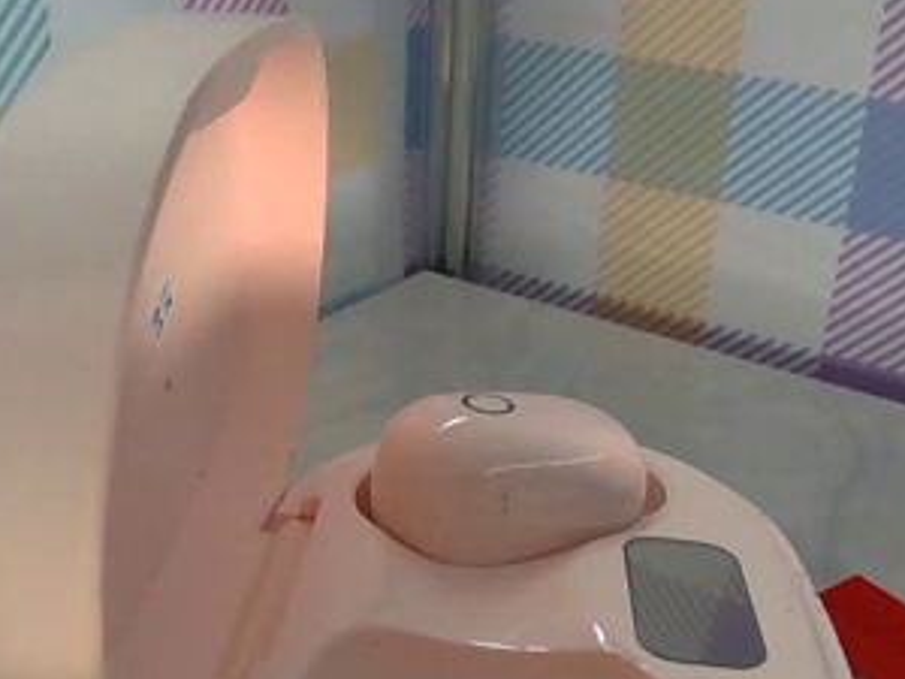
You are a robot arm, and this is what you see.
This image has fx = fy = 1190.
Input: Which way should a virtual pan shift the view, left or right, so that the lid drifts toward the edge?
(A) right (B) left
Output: (A)
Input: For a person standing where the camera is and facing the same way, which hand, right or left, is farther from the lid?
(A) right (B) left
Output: (A)
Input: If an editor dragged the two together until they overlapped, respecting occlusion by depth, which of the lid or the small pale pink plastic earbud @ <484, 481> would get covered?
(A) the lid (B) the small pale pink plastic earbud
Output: (B)
